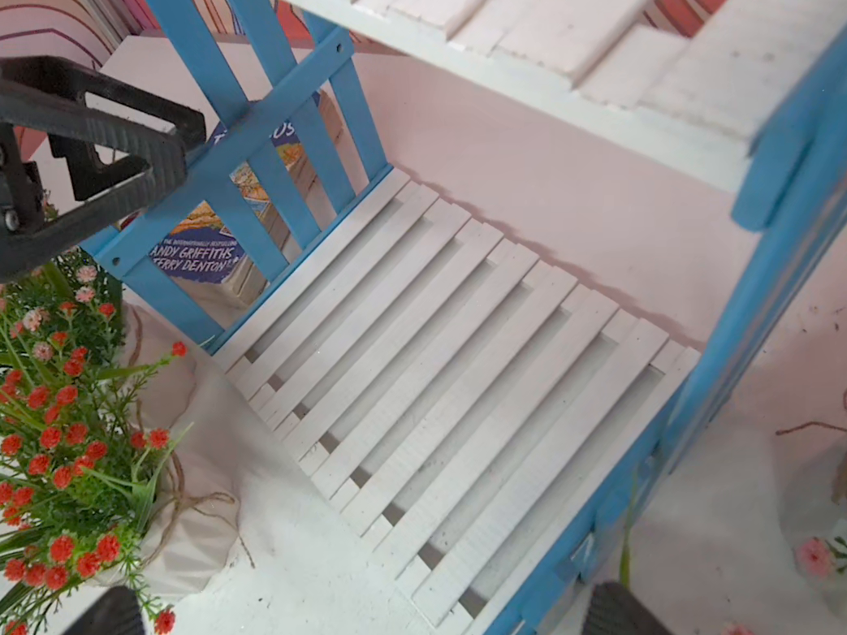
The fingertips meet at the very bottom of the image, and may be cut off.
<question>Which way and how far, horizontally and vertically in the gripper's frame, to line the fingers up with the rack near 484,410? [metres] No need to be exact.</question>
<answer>0.07 metres right and 0.13 metres down</answer>
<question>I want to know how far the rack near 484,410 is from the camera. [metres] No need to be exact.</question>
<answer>0.35 metres</answer>
